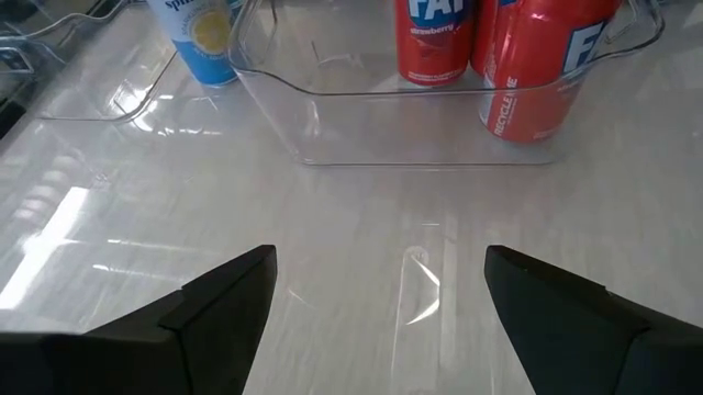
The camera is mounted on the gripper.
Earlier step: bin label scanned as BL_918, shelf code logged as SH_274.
Q1. What's the distance to pixel x=299, y=199 from the camera position?
A1. roughly 29.2 cm

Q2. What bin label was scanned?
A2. The scanned bin label was BL_918.

Q3. Not the pixel distance, the real one: how far is the pale blue can at x=207, y=40 from pixel x=569, y=134?
A3. roughly 33.3 cm

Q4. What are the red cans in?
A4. A clear plastic bin.

Q5. closest to cam between the pale blue can at x=207, y=40 and pixel x=554, y=83?
A5. pixel x=554, y=83

Q6. If I'm looking through this camera, how far away is pixel x=597, y=105?
A6. roughly 29.8 cm

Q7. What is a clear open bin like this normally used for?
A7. It is normally used for storing and organizing items such as drinks or food.

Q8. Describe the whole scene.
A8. A gripper with two dark jaws is over a shiny, light grey surface. Ahead of it is a clear plastic bin holding red cans, with a blue and white can showing a yellow fruit picture to the left. Bright reflections show on the surface.

